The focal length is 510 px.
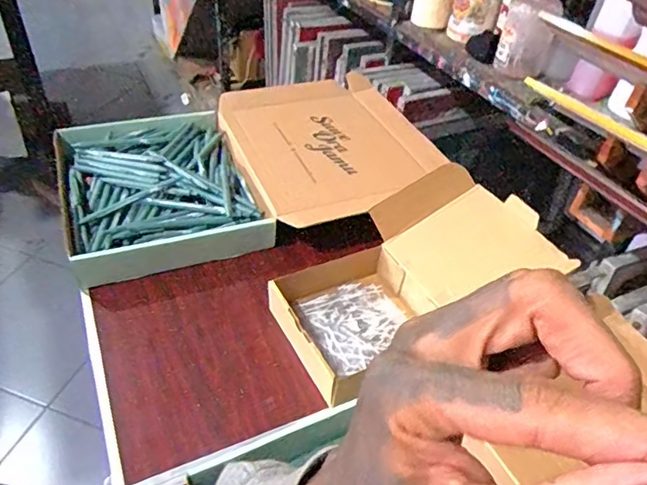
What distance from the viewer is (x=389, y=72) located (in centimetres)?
117.8

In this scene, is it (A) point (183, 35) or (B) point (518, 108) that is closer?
(B) point (518, 108)

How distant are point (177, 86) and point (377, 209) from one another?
195.8 cm

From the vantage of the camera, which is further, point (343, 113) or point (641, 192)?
point (343, 113)

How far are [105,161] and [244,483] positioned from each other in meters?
0.610

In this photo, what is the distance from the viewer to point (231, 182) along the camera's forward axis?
736mm

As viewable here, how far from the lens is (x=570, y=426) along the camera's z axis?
0.135m

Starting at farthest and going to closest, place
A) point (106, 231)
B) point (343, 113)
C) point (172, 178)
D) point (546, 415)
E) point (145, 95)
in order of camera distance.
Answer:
point (145, 95)
point (343, 113)
point (172, 178)
point (106, 231)
point (546, 415)

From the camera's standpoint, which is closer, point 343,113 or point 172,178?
point 172,178

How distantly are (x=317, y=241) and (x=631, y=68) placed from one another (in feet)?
1.499

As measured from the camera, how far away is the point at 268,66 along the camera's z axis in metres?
1.760

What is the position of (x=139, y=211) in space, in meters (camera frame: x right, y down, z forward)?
(-0.240, -0.041, 0.667)

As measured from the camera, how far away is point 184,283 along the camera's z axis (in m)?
0.649

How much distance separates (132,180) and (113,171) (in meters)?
0.043

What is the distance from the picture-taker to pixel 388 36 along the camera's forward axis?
1.220m

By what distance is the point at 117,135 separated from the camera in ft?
2.597

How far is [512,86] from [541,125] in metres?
0.118

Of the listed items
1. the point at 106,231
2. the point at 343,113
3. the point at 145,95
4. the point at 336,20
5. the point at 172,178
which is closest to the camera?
the point at 106,231

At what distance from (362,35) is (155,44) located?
1503mm

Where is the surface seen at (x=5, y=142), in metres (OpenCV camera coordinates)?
(-0.944, -0.298, 1.519)

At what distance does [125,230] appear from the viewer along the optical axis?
0.644 meters

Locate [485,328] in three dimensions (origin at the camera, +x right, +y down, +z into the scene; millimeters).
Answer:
(52, 28, 165)

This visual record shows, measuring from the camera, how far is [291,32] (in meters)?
1.473
